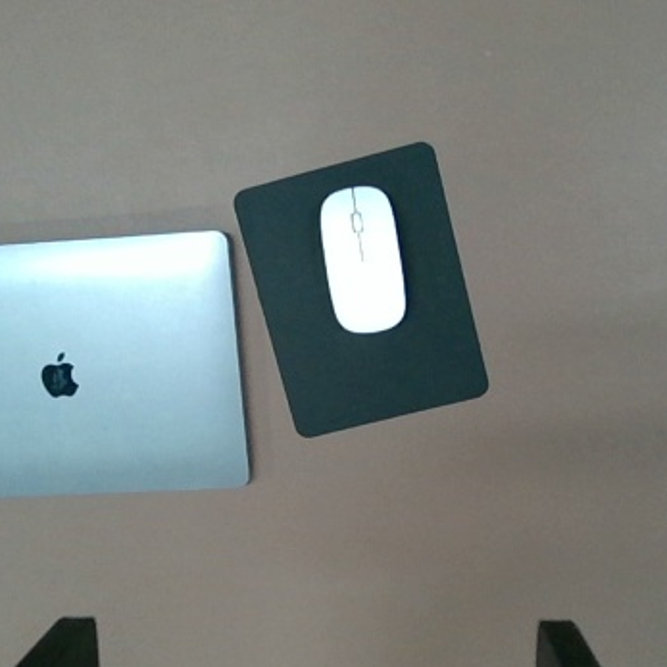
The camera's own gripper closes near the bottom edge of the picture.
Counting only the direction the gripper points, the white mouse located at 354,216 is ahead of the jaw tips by 16.6 inches.
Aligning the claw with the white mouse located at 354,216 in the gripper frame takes 0.1 inches to the right and 5.9 inches up.
